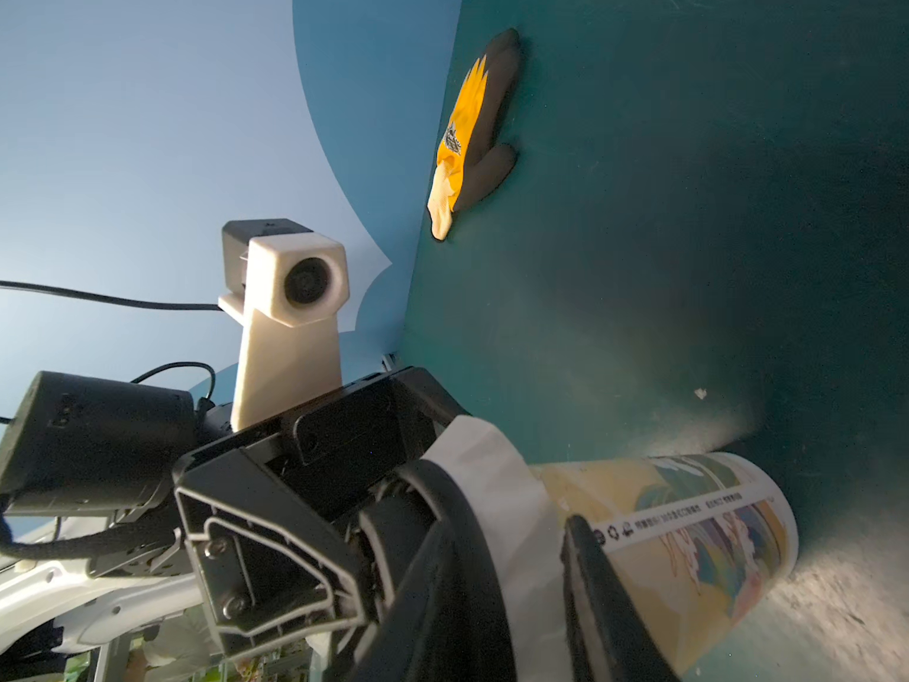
how much do we translate the arm in the plane at right angles to the fingers to target the leak-proof paper near 498,478
I need it in cm. Leave out the unit. Positive means right and up.
(-0.5, 1.0)
Would a 3cm advance of the TCP along its approach vector fall short of the leak-proof paper near 498,478?
no
